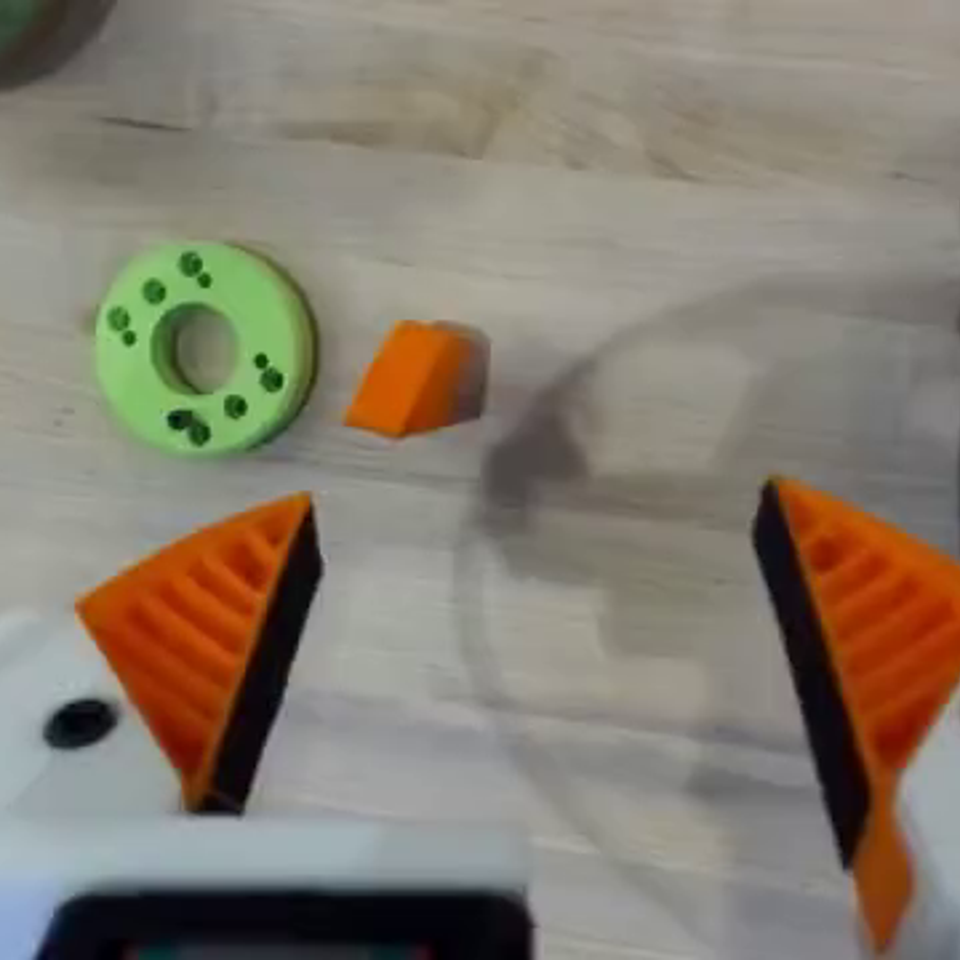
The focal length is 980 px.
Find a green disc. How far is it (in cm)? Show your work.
Location: (185, 278)
Opposite edges: (97, 350), (313, 350)
Size in the image = 313 - 97 = 216 px
Real size ≈ 9.1 cm
Distance from the camera = focal length * real size / size in the image = 980 * 9.1 / 216 = 41.3 cm
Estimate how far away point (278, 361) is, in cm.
39.6
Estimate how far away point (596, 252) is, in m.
0.40
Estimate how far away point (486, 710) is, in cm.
41.6
